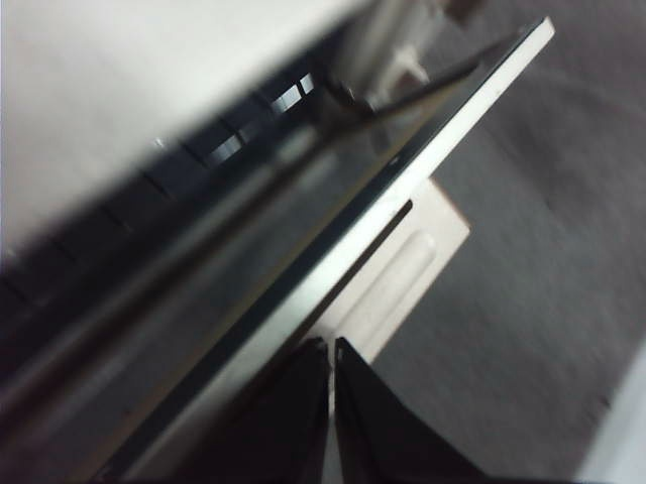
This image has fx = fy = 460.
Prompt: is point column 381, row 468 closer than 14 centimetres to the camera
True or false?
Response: True

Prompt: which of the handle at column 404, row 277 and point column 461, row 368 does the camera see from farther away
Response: Point column 461, row 368

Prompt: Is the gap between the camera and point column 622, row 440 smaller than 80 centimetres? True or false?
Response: True

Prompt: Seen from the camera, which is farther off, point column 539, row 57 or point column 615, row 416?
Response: Point column 539, row 57

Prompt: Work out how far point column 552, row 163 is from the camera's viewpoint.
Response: ~39.0 centimetres

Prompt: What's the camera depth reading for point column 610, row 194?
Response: ~39.6 centimetres

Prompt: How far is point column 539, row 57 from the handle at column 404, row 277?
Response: ~37.8 centimetres

